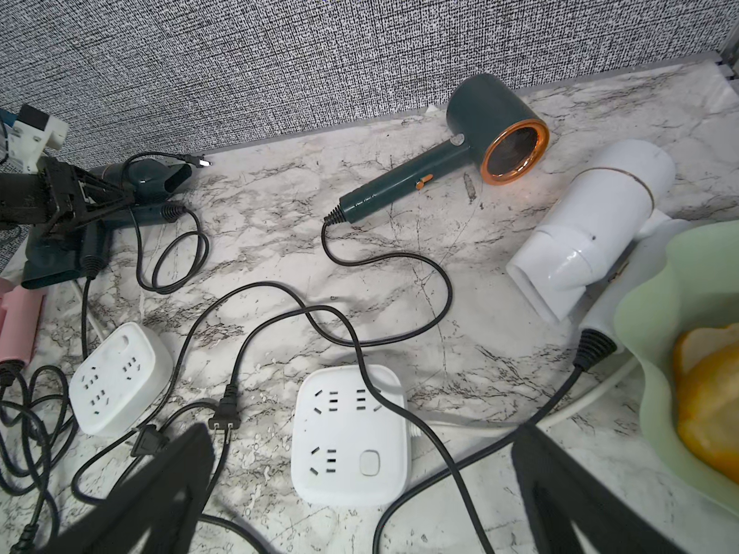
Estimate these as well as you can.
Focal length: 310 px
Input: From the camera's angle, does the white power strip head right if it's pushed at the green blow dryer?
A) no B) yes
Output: B) yes
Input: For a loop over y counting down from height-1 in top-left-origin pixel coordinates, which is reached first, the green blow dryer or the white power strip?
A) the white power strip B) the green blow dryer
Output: A) the white power strip
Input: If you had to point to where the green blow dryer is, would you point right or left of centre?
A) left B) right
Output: B) right
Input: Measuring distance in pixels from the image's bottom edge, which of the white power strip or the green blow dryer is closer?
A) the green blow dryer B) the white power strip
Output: B) the white power strip
